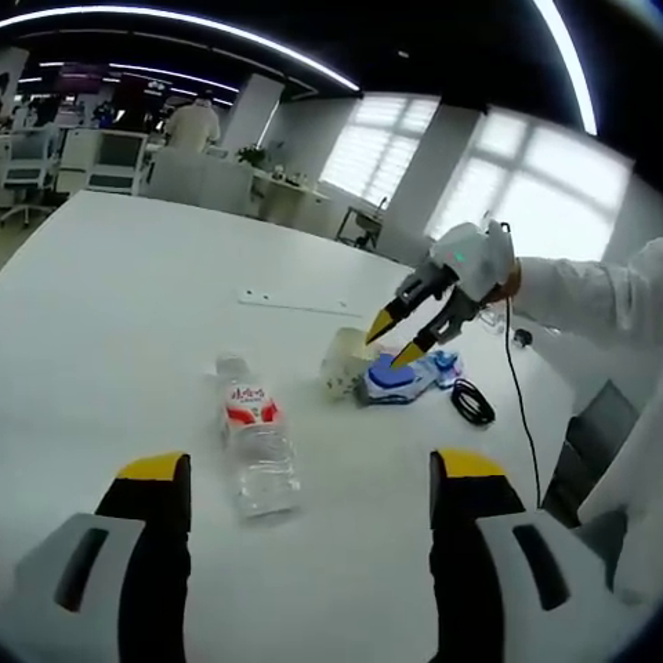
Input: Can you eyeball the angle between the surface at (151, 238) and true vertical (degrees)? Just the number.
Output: 90
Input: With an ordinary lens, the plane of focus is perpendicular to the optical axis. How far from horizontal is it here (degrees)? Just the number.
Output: 63
